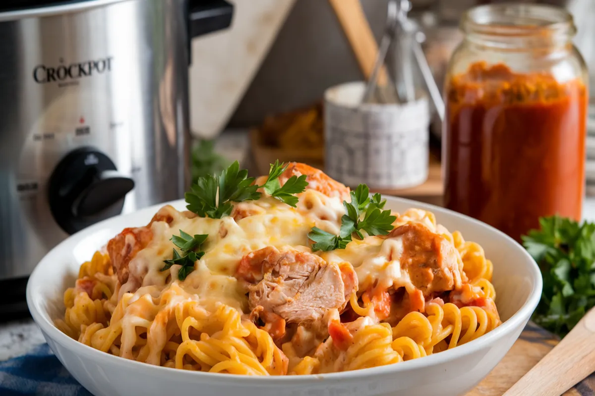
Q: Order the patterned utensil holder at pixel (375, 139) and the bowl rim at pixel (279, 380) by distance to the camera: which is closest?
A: Of the patterned utensil holder at pixel (375, 139) and the bowl rim at pixel (279, 380), the shallower in depth is the bowl rim.
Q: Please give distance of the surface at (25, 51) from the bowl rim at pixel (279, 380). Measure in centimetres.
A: The estimated distance from the bowl rim at pixel (279, 380) to the surface at (25, 51) is 28.5cm.
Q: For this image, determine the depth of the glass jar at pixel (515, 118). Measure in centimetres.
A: The depth of the glass jar at pixel (515, 118) is 84.1cm.
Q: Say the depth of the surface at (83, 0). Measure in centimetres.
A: The surface at (83, 0) lies at roughly 73.0cm from the camera.
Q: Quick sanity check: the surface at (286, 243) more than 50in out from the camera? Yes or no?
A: no
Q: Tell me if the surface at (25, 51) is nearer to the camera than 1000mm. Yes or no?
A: yes
